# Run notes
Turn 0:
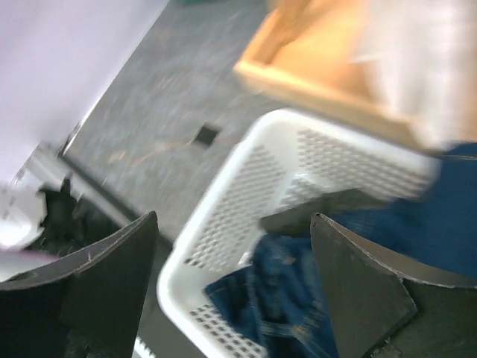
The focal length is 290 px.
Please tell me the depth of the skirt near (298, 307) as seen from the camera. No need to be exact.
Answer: 0.30 metres or so.
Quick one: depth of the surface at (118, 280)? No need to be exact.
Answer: Depth: 0.10 metres.
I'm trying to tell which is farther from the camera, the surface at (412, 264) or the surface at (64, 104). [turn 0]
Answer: It's the surface at (64, 104).
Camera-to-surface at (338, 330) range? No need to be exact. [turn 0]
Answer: The surface at (338, 330) sits about 0.11 metres away.
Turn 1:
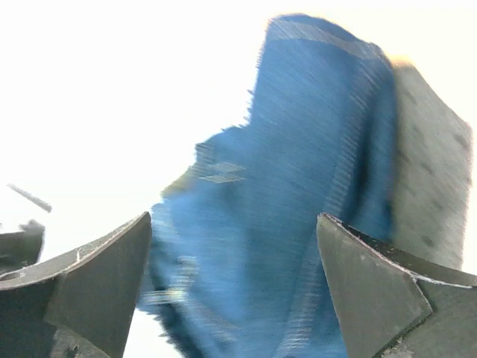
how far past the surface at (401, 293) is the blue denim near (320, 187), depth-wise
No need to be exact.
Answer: 0.09 metres farther.
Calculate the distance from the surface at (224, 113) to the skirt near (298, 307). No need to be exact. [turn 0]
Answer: Around 0.33 metres, point to point.
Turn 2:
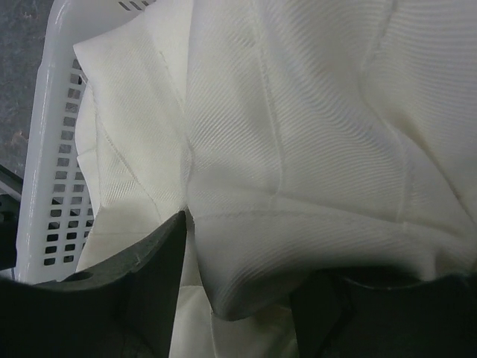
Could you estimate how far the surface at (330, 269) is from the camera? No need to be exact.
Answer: Approximately 0.08 metres.
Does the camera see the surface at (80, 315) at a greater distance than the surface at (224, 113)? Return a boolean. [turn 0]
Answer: False
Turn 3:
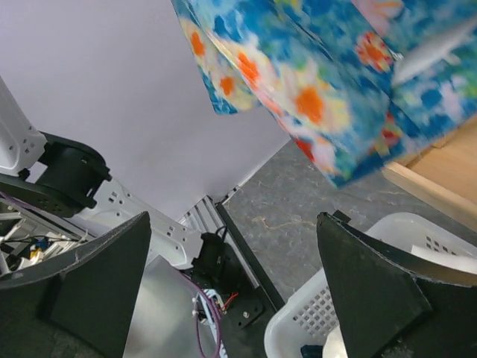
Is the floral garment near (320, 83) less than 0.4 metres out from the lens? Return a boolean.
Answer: True
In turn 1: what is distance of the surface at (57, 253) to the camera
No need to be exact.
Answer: Depth: 0.44 metres.
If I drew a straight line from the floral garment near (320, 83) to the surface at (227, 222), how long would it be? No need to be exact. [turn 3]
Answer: Roughly 0.62 metres.
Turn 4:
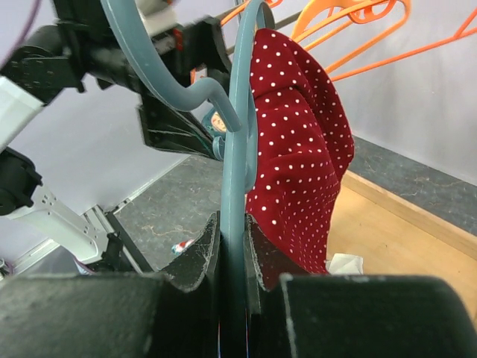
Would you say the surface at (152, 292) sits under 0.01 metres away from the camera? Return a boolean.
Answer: False
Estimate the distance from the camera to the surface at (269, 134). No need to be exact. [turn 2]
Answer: The camera is 0.09 metres from the surface at (269, 134).
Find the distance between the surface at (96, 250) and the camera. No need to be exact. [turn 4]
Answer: The surface at (96, 250) sits about 0.60 metres away.
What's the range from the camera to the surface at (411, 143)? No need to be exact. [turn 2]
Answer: Roughly 0.08 metres.
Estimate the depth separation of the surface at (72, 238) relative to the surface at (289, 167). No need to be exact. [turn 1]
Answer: About 0.30 metres further away.
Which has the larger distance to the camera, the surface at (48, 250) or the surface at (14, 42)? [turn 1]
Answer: That's the surface at (14, 42).
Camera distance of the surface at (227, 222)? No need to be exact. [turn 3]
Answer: Close to 0.74 metres.
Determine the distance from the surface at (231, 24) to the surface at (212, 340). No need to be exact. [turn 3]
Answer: Around 0.56 metres, point to point.
